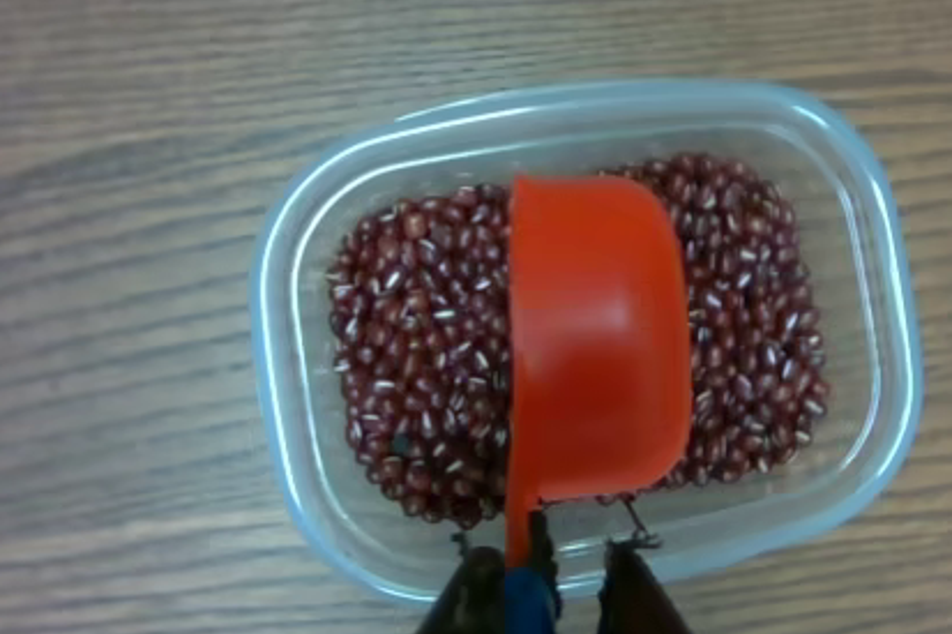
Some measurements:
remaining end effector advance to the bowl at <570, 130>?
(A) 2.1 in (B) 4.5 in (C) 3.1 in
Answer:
(B) 4.5 in
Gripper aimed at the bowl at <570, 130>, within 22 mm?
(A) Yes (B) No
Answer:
(B) No
